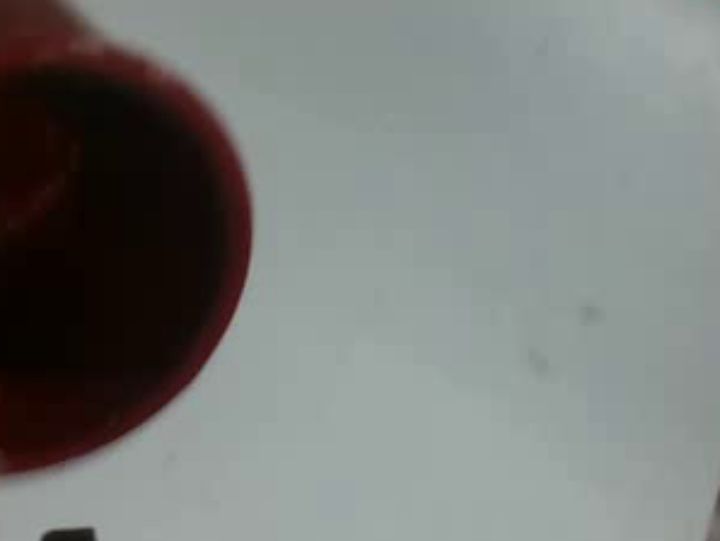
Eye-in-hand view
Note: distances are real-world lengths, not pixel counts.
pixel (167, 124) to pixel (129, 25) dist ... 37 cm
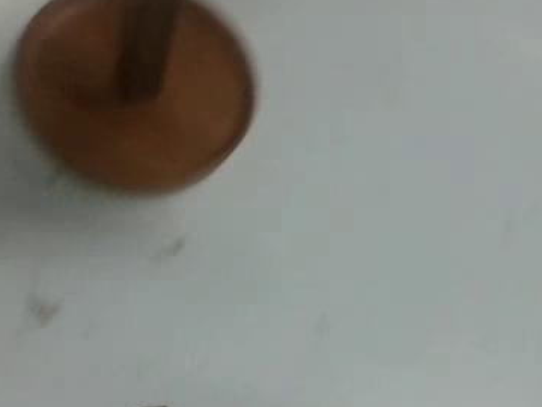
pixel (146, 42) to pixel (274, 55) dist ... 13 cm
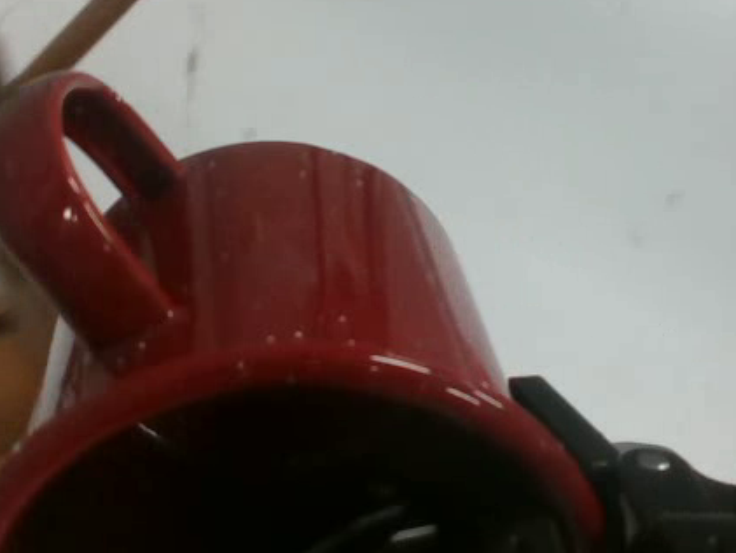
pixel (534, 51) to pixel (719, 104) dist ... 12 cm
